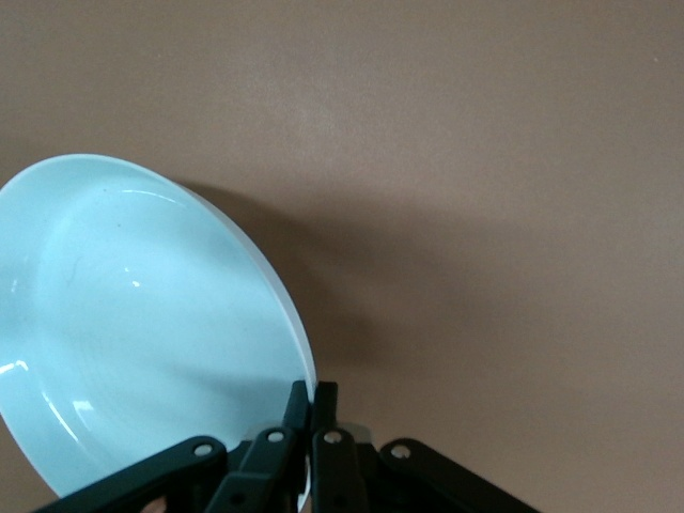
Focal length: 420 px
Input: Give the pixel coordinates of the plate.
Output: (x=139, y=331)
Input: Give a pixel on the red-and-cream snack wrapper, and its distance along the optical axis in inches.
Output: This image doesn't seem to have a red-and-cream snack wrapper in it.
